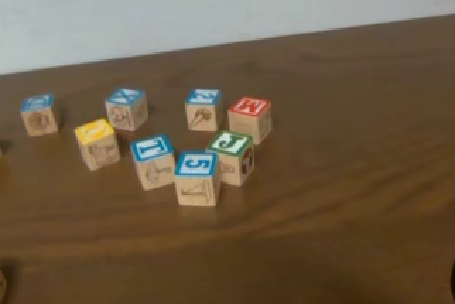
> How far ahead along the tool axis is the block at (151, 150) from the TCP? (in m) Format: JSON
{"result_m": 0.255}
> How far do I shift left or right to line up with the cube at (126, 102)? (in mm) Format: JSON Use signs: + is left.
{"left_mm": 85}
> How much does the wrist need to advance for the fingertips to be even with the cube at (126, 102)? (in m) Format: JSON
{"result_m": 0.337}
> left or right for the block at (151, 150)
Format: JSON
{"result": "left"}
